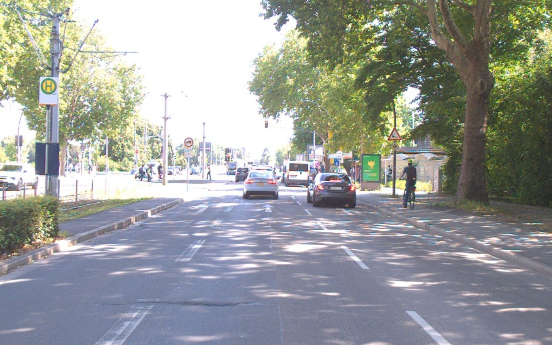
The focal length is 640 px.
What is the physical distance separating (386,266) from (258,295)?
11.4 feet

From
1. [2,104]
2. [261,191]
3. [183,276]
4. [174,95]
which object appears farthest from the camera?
[174,95]

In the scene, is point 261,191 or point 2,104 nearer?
point 261,191

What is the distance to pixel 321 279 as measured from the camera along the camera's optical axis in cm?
907

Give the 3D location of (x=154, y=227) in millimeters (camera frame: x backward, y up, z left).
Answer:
(-17639, -1438, 3365)

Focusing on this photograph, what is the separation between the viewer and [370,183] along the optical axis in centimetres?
4516

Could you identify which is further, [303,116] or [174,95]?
[303,116]

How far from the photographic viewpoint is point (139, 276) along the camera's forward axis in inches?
363

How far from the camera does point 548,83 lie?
25.2 metres

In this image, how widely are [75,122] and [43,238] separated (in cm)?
6689

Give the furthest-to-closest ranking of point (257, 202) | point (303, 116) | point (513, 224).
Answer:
1. point (303, 116)
2. point (257, 202)
3. point (513, 224)

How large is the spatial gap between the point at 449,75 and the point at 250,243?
74.5 feet

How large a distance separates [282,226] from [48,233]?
21.4 ft

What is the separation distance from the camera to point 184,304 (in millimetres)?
7397

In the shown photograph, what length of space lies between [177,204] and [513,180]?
1466 centimetres

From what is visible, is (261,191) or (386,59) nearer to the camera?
(261,191)

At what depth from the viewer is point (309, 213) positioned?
74.9ft

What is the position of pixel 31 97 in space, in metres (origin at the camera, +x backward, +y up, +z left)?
(-46.63, 5.25, 17.91)

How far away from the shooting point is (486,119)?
91.5ft

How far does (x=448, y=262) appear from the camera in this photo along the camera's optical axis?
11.3 m

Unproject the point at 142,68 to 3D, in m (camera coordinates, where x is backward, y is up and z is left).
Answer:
(-77.28, 11.95, 16.15)

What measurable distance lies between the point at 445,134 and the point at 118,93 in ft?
172

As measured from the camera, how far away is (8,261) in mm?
10041
